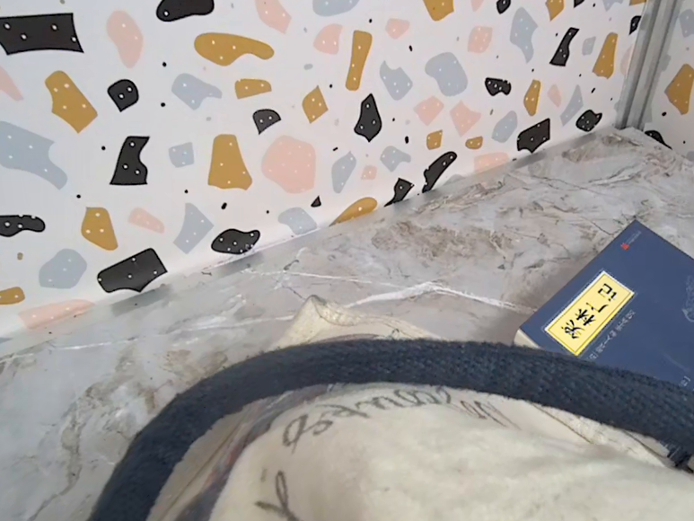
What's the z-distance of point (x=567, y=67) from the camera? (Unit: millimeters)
757 millimeters.

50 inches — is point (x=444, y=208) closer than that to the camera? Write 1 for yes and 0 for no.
1

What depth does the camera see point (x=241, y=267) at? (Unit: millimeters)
603 millimeters.

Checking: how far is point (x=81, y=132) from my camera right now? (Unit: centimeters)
51.5 centimeters.

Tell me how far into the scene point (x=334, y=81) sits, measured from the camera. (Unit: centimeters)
Roughly 60.6 centimeters.

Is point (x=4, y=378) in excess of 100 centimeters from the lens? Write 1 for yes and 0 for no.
0

